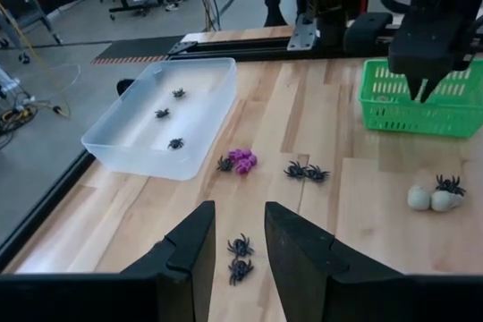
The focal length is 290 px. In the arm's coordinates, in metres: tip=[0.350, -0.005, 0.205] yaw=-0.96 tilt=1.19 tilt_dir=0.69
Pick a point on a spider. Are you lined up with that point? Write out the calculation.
Spider: pixel (450, 185)
Going straight down, the gripper lands: below the picture
Offset right in the picture ≈ 0.224 m
Offset up in the picture ≈ 0.157 m
Picture right, in the arm's axes = (cos(yaw), sin(yaw)) = (cos(-0.96), sin(-0.96)) = (0.574, -0.819)
Picture up, in the arm's axes = (-sin(yaw), cos(yaw)) = (0.819, 0.574)
Move = offset right * picture right + offset up * picture up = 0.224 * (0.574, -0.819) + 0.157 * (0.819, 0.574) = (0.257, -0.093) m
Goal = tip + move = (0.350, -0.005) + (0.257, -0.093) = (0.607, -0.098) m
Distance to move = sqrt(0.257^2 + (-0.093)^2) = 0.273 m
Lined up (within 0.02 m)? 0.273 >= 0.02, so no
